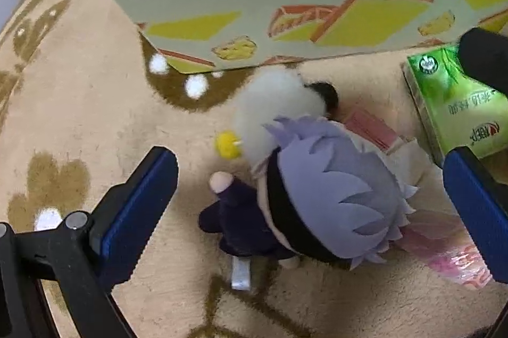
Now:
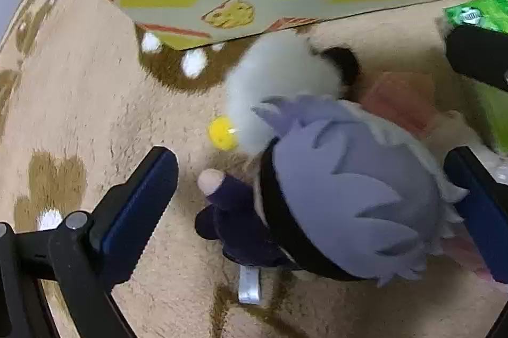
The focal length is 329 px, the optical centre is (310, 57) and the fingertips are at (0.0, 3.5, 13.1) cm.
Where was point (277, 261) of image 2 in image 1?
[272, 248]
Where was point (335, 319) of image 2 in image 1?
[313, 302]
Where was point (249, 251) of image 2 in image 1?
[247, 239]
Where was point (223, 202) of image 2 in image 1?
[230, 199]
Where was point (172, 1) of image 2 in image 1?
[192, 35]
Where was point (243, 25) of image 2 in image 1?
[243, 58]
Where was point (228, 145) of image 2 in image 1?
[233, 154]
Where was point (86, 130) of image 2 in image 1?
[92, 137]
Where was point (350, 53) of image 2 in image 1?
[331, 87]
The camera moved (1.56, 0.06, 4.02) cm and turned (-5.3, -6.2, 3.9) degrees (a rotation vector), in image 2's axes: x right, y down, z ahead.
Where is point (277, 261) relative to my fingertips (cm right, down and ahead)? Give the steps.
In image 1: (272, 248)
Lens distortion: noticeable, but triangulation still works here
Without the rotation = (272, 248) rotated by (5.3, 6.2, -3.9) degrees = (320, 209)
Shift in y = 209 − 261 = -52 px
Pixels from centre = 209 − 57 = 152 px
Depth = (focal length × move down − pixels from centre × move ahead) / shift = (329 × 0.06 − 152 × 4.02) / (-52) = (19.74 − 611.04) / (-52) = -591.3 / (-52) = 11.4 cm
Right of the camera ≈ -1.3 cm
Down from the camera ≈ 8.3 cm
Offset = (right, down, depth) − fingertips = (-1.3, 8.3, 11.4) − (0.0, 3.5, 13.1) = (-1.3, 4.8, -1.7) cm
If I closed now, would that point be between the fingertips? no
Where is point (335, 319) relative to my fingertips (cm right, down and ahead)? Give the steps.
In image 1: (313, 302)
Lens distortion: too large to triangulate
Depth ≈ 11.8 cm
Right of the camera ≈ 1.2 cm
Down from the camera ≈ 12.4 cm
Offset = (right, down, depth) − fingertips = (1.2, 12.4, 11.8) − (0.0, 3.5, 13.1) = (1.2, 8.9, -1.3) cm
If I closed now, would that point be between the fingertips? no
